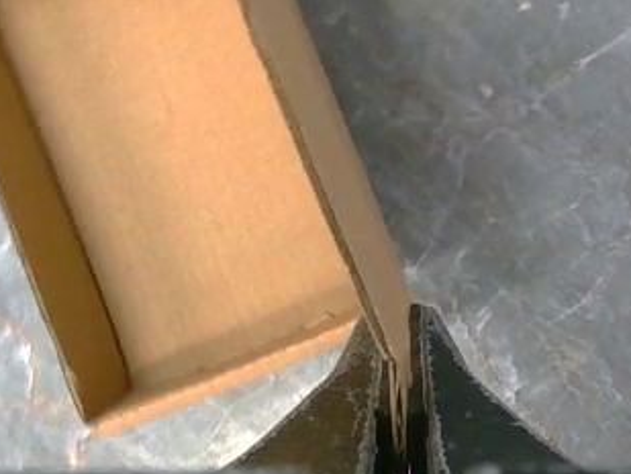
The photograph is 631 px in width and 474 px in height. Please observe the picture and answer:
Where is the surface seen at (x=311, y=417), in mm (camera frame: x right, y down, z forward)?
(0, 21, 95)

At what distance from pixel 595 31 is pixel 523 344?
92 millimetres

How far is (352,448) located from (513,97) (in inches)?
6.36

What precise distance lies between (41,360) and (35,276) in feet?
0.191

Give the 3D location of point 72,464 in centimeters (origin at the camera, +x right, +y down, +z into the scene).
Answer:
(-7.7, 7.3, 26.7)

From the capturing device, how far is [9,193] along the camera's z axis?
219mm

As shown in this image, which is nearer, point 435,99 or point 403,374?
point 403,374

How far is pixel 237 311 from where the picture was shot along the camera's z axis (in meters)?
0.223

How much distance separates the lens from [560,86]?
22.0 cm

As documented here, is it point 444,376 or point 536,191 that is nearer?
point 444,376

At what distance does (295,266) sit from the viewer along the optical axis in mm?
219

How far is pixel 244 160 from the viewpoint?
0.730ft

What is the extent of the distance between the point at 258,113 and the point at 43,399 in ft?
0.392

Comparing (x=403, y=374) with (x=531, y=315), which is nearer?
(x=403, y=374)

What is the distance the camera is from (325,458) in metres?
0.082

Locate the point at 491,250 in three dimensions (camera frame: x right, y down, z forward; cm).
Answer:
(5.2, 0.4, 23.0)

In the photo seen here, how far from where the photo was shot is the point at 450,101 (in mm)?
228

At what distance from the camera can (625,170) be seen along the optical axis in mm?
219

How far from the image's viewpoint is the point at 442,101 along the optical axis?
0.750 ft

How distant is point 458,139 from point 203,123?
7.2cm

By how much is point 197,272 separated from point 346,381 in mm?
125
